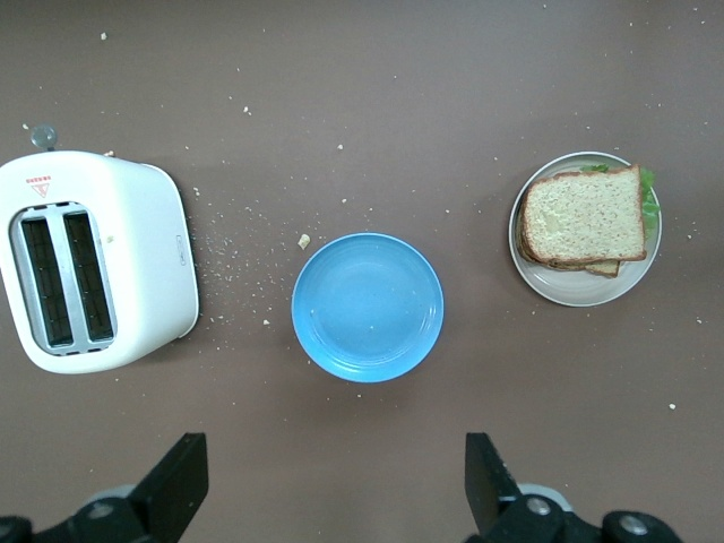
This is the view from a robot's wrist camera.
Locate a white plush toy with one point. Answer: I can't tell, because I don't see any white plush toy.
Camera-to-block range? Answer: The camera can't see the block from here.
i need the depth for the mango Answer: There isn't a mango in this view.
